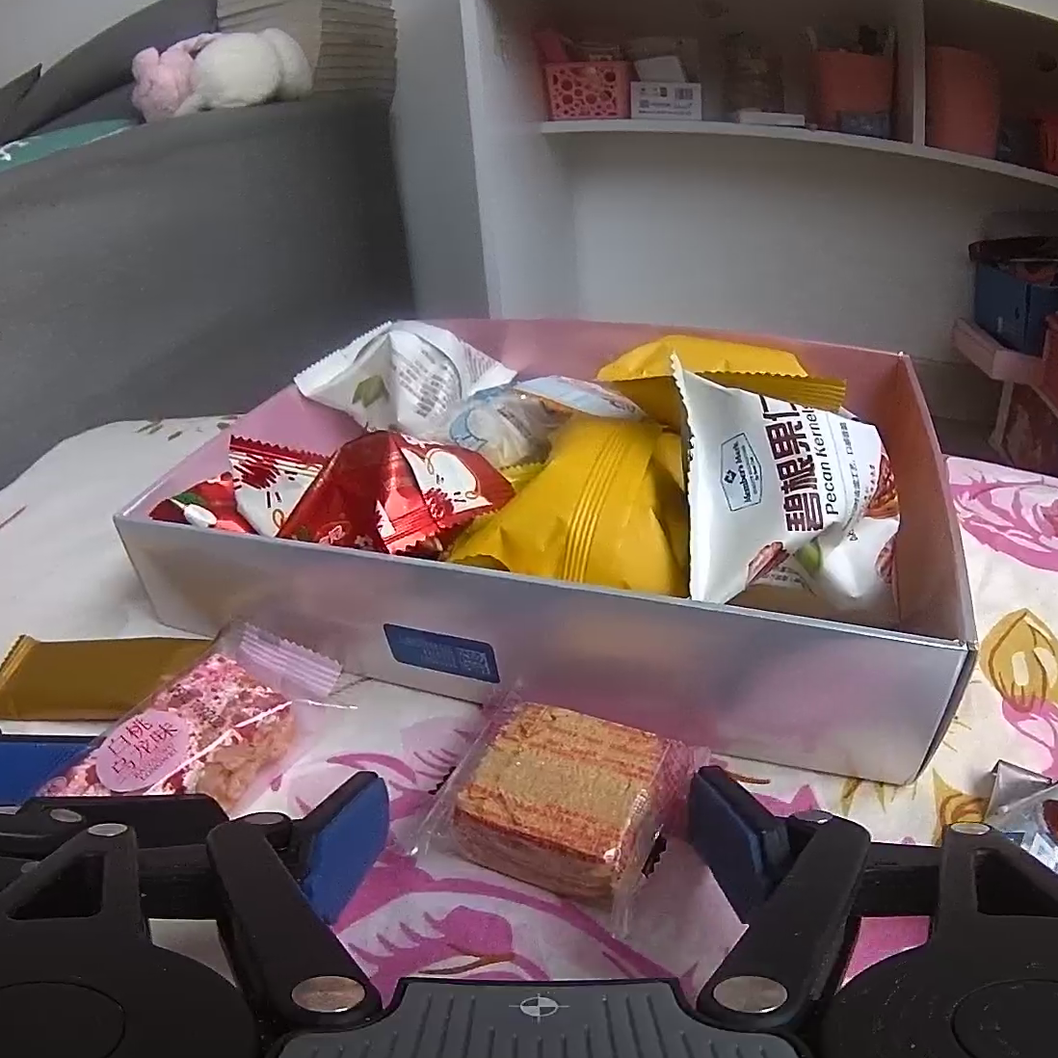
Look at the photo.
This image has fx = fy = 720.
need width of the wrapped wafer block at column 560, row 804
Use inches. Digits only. 1.6
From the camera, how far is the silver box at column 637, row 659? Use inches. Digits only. 6.3
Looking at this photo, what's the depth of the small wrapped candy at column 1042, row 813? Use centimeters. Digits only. 12.7
